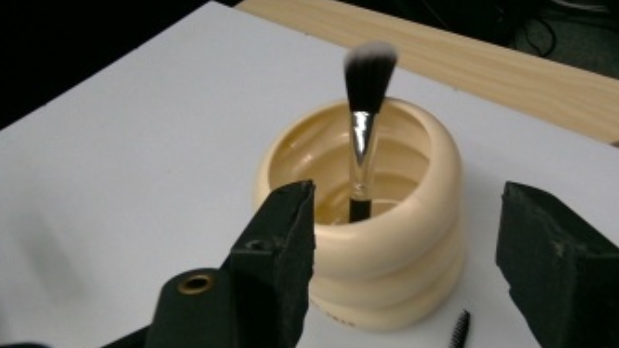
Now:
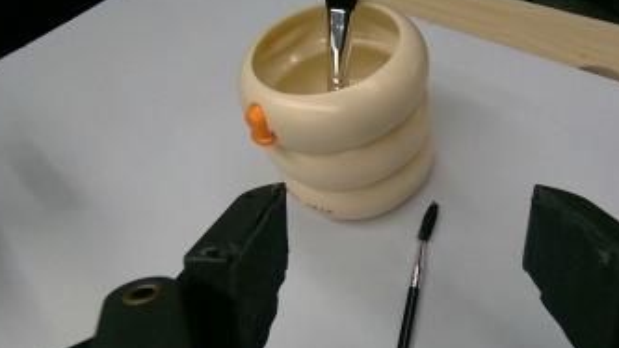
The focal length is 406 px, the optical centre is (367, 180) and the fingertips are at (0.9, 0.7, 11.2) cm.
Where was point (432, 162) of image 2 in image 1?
[463, 264]
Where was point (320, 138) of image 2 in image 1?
[348, 267]
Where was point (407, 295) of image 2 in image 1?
out of view
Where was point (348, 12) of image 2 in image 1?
[372, 115]
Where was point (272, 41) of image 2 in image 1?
[292, 139]
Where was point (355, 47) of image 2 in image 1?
[382, 141]
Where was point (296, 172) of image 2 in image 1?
[321, 292]
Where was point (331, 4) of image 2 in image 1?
[355, 107]
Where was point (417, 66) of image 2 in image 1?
[450, 178]
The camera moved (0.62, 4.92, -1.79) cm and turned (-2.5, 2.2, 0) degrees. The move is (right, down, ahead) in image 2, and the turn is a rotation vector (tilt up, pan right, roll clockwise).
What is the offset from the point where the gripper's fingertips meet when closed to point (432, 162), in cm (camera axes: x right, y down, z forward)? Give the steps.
Match in image 1: (463, 264)
Lens distortion: small
Corrected for the turn = (463, 264) rotated by (2.5, -2.2, 0) degrees = (446, 245)
Disparity in y = 245 − 162 = 83 px
Pixels from centre = 245 − 180 = 65 px
Depth = (focal length × move down − pixels from centre × move ahead) / disparity = (406 × 4.92 − 65 × (-1.79)) / 83 = (1997.52 − (-116.35)) / 83 = 2113.87 / 83 = 25.5 cm
Right of the camera = (x − centre x) × depth / focal length = (432 − 367) × 25.5 / 406 = 4.1 cm
Down from the camera = (y − centre y) × depth / focal length = (162 − 180) × 25.5 / 406 = -1.1 cm
Offset = (right, down, depth) − fingertips = (4.1, -1.1, 25.5) − (0.9, 0.7, 11.2) = (3.2, -1.8, 14.3) cm
If I closed now, would that point be between the fingertips? no
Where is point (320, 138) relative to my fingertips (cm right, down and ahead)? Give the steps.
Match in image 1: (348, 267)
Lens distortion: small
Corrected for the turn = (348, 267) rotated by (2.5, -2.2, 0) degrees = (333, 249)
Disparity in y = 249 − 138 = 111 px
Pixels from centre = 249 − 180 = 69 px
Depth = (focal length × move down − pixels from centre × move ahead) / disparity = (406 × 4.92 − 69 × (-1.79)) / 111 = (1997.52 − (-123.51)) / 111 = 2121.03 / 111 = 19.1 cm
Right of the camera = (x − centre x) × depth / focal length = (320 − 367) × 19.1 / 406 = -2.2 cm
Down from the camera = (y − centre y) × depth / focal length = (138 − 180) × 19.1 / 406 = -2.0 cm
Offset = (right, down, depth) − fingertips = (-2.2, -2.0, 19.1) − (0.9, 0.7, 11.2) = (-3.1, -2.7, 7.9) cm
If I closed now, would that point be between the fingertips? no
